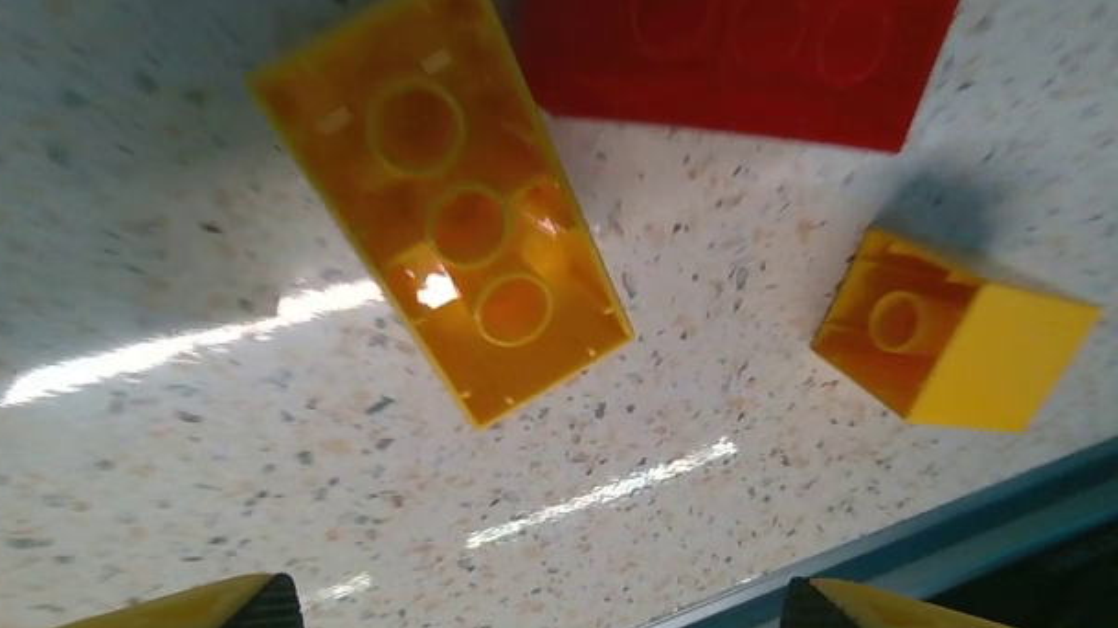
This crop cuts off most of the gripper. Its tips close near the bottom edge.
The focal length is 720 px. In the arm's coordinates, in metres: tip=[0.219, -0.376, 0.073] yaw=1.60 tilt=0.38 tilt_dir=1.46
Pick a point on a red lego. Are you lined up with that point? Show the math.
Red lego: pixel (793, 24)
Where the gripper would land: (433, 385)
Error right in the picture: about 0.052 m
Error up in the picture: about 0.066 m
Picture right, in the arm's axes = (cos(yaw), sin(yaw)) = (cos(1.60), sin(1.60)) = (-0.029, 1.000)
Picture up, in the arm's axes = (-sin(yaw), cos(yaw)) = (-1.000, -0.029)
Move = error right * picture right + error up * picture up = 0.052 * (-0.029, 1.000) + 0.066 * (-1.000, -0.029) = (-0.068, 0.050) m
New position = tip + move = (0.219, -0.376) + (-0.068, 0.050) = (0.151, -0.326) m
Length of the move = sqrt((-0.068)^2 + 0.050^2) = 0.084 m
Lined up (within 0.02 m)? 0.084 >= 0.02, so no
